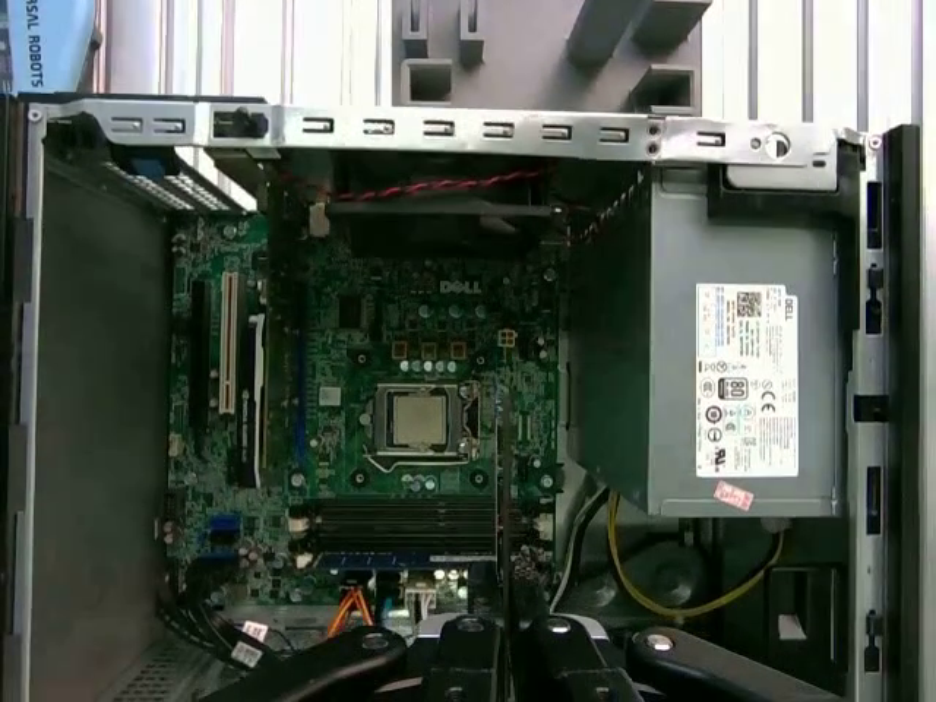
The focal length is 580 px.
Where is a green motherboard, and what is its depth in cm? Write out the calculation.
Location: (342, 380)
Endpoints: (171, 407), (558, 419)
Size in pixels = √((558 − 171)² + (419 − 407)²) = 387 px
Physical size ≈ 24.3 cm
Distance = focal length × physical size / size in pixels = 580 × 24.3 / 387 = 36.4 cm
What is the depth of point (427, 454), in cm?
36.3
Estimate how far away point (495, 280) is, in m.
0.371
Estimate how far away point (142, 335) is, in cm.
33.3
